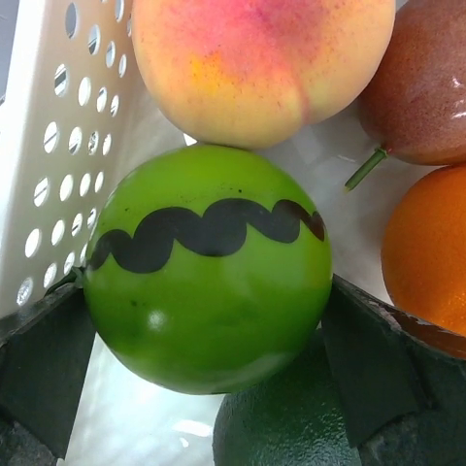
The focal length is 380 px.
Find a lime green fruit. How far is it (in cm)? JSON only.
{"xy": [204, 301], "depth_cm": 9.1}
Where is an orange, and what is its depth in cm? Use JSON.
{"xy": [450, 243], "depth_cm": 12.5}
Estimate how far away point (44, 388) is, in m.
0.10
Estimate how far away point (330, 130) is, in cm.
17.0
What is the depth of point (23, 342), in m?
0.09
